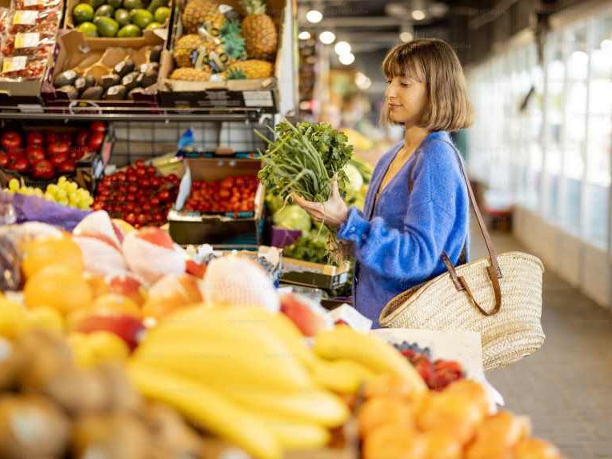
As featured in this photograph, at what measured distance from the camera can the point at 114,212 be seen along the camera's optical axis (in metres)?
3.71

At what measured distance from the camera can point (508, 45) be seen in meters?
11.9

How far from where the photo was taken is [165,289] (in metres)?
1.29

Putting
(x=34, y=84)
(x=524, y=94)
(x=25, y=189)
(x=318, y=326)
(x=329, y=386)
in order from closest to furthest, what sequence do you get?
1. (x=329, y=386)
2. (x=318, y=326)
3. (x=25, y=189)
4. (x=34, y=84)
5. (x=524, y=94)

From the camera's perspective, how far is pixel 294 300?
4.60ft

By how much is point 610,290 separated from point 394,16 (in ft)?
51.0

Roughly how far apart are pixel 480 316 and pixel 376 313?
0.36 m

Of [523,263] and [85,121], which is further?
[85,121]

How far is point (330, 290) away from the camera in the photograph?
3227mm

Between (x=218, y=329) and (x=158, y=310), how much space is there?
265 mm

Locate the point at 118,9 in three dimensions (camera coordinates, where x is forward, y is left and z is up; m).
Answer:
(3.91, 1.12, 1.31)

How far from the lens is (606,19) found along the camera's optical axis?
7160mm

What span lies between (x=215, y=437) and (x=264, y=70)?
110 inches

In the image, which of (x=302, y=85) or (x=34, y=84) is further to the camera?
(x=302, y=85)

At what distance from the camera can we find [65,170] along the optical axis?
147 inches

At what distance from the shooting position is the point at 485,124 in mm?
15125

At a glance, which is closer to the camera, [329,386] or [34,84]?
[329,386]

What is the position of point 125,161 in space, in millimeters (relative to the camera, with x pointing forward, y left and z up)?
(4151, 1149, 430)

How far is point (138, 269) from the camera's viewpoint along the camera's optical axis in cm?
147

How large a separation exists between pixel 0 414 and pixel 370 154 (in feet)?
18.4

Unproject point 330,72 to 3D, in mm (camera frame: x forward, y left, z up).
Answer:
(23349, -863, 5647)

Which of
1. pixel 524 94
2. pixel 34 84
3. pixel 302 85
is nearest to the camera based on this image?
pixel 34 84

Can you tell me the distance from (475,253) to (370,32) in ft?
56.9
